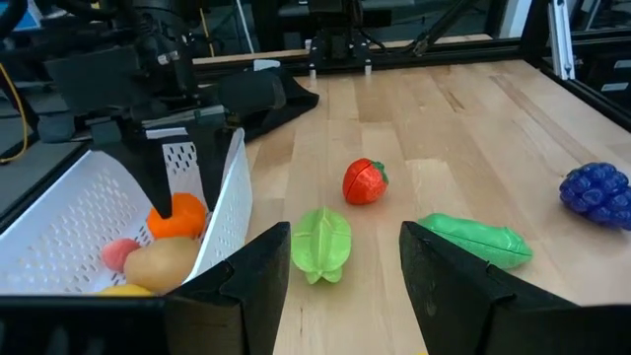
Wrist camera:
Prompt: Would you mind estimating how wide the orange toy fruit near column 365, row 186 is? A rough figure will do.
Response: 4 cm

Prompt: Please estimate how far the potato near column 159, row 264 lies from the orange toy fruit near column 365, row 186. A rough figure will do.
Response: 19 cm

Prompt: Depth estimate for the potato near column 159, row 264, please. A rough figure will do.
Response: 24 cm

